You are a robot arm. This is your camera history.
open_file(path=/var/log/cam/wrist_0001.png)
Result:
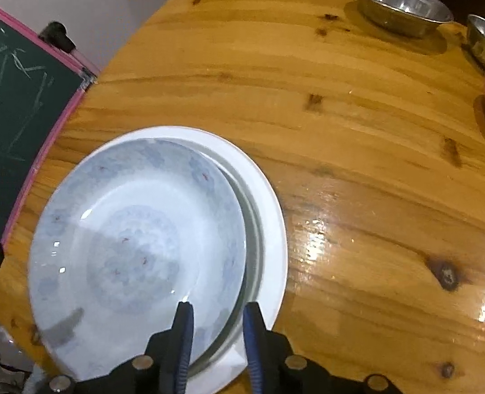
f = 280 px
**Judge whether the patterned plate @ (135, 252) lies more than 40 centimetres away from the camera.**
no

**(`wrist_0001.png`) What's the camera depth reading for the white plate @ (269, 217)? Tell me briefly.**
Around 17.6 centimetres.

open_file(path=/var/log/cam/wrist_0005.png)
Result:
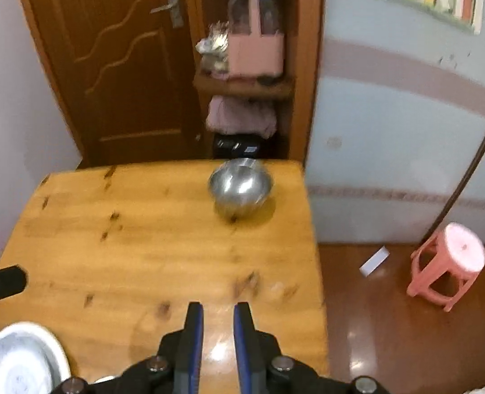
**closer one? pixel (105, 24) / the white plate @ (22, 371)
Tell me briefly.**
The white plate @ (22, 371), it seems.

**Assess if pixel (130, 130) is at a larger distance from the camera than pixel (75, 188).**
yes

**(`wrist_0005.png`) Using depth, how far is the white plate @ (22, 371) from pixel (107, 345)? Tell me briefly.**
approx 17.2 centimetres

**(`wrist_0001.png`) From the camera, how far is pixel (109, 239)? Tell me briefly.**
About 19.6 centimetres from the camera.

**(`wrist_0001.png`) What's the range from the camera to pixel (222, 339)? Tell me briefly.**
Close to 14.6 centimetres.

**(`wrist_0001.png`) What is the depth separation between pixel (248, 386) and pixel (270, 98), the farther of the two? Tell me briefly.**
9.8 centimetres behind.

